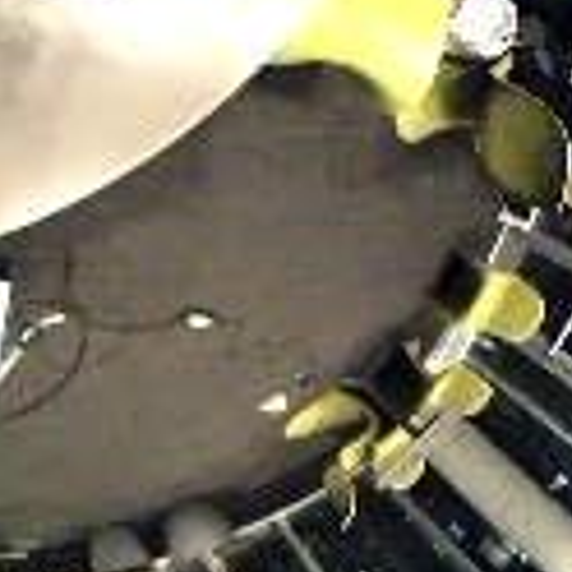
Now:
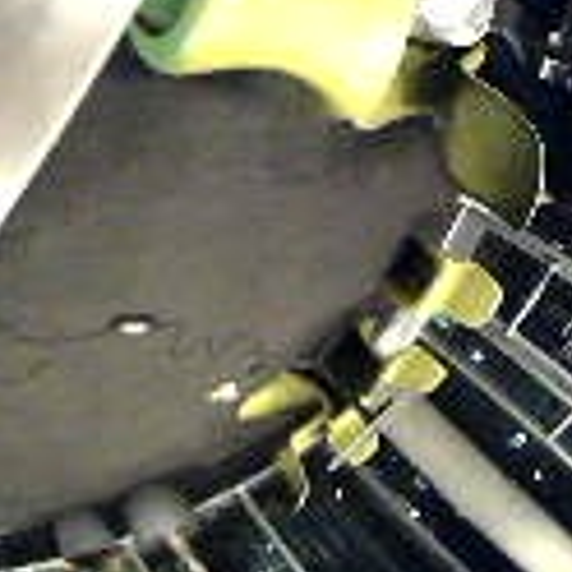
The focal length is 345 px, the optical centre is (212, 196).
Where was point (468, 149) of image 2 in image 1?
[505, 149]
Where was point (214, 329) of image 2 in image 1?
[271, 331]
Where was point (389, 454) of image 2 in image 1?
[433, 482]
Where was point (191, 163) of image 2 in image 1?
[260, 163]
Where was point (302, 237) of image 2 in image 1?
[354, 243]
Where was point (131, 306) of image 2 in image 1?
[197, 300]
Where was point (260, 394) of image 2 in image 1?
[309, 410]
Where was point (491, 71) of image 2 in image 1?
[520, 76]
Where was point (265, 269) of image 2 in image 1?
[320, 273]
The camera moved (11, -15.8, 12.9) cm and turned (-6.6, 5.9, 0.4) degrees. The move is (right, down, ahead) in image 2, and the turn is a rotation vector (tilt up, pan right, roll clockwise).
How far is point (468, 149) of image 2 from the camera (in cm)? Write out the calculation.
Same point in image 1: (505, 149)
Lens distortion: too large to triangulate
Depth by eye: about 96.9 cm
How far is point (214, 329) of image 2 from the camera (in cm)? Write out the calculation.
Same point in image 1: (271, 331)
Lens distortion: too large to triangulate
Depth by eye: about 158.3 cm
